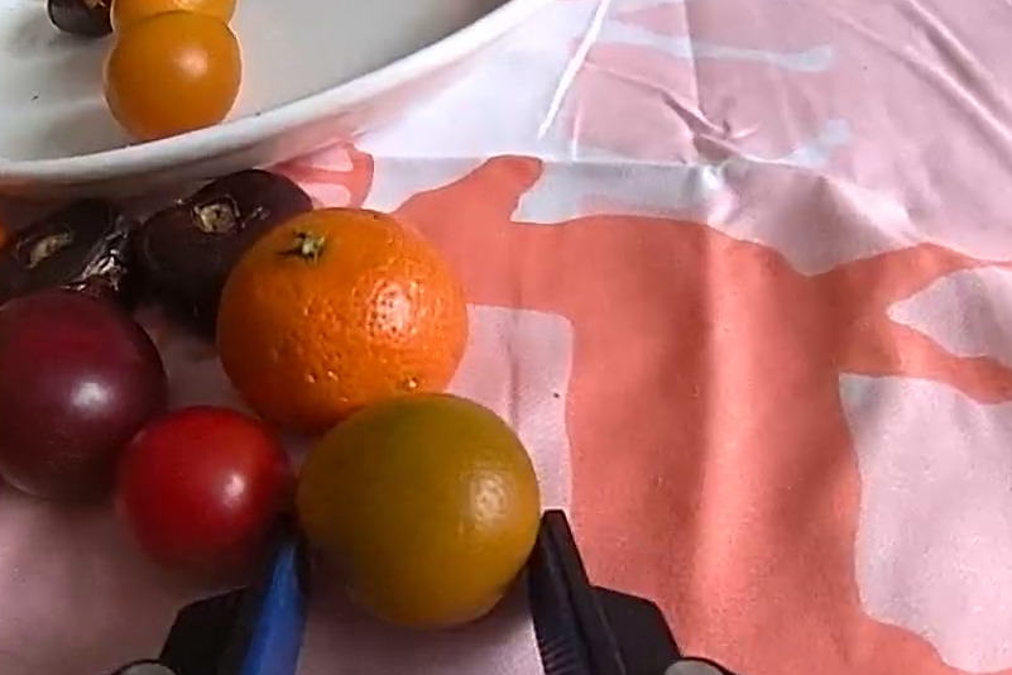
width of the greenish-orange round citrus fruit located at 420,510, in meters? 0.034
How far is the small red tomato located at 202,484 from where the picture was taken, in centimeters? 11.8
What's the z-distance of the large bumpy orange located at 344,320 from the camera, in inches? 4.9
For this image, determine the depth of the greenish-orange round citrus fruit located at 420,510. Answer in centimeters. 10.4
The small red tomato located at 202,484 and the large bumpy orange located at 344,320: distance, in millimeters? 35
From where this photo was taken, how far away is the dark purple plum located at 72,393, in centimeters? 12.7
